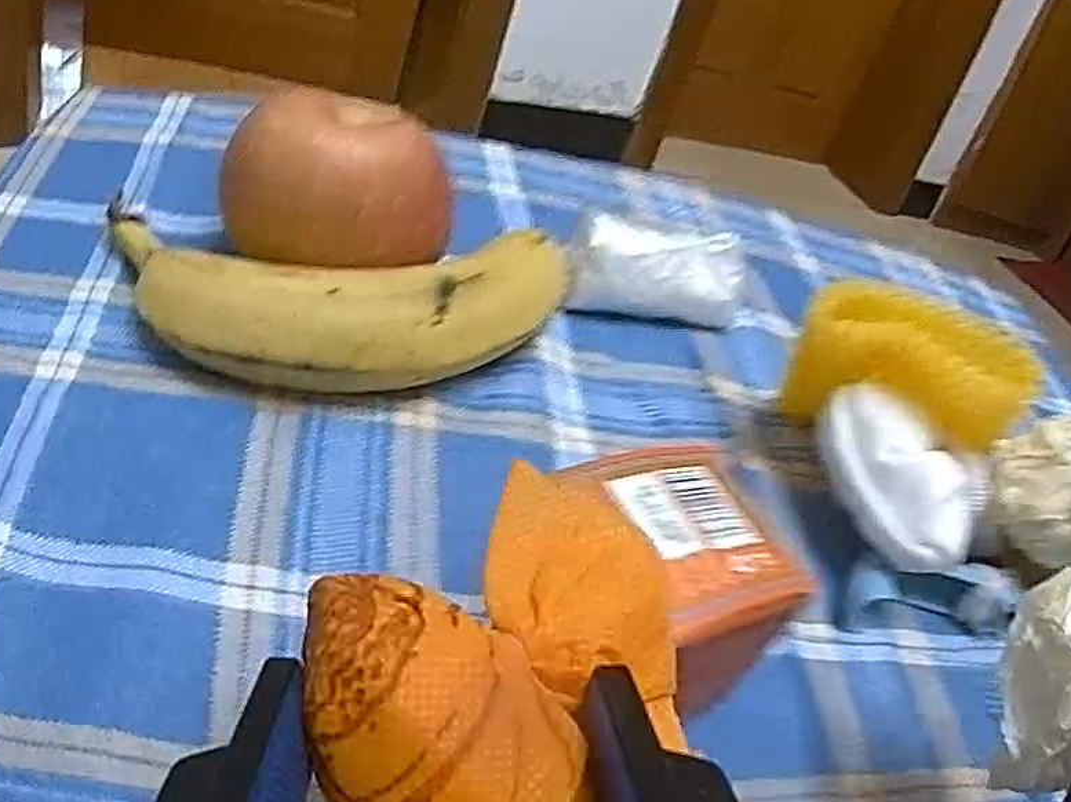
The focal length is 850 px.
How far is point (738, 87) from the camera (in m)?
1.957
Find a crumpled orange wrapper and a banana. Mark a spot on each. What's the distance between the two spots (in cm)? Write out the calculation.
Crumpled orange wrapper: at (455, 757), depth ≈ 10.0 cm
Banana: at (345, 330), depth ≈ 21.8 cm
Difference in the image plane ≈ 7.7 cm
Depth difference = 21.8 − 10.0 = 11.8 cm
Total distance = √(difference in the image plane² + depth difference²) = √(7.7² + 11.8²) = 14.1 cm
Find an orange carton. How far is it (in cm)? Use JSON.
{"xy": [710, 543], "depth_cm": 16.2}
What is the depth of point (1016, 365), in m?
0.203
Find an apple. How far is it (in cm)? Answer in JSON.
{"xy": [334, 185], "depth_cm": 22.8}
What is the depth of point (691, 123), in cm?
199.8
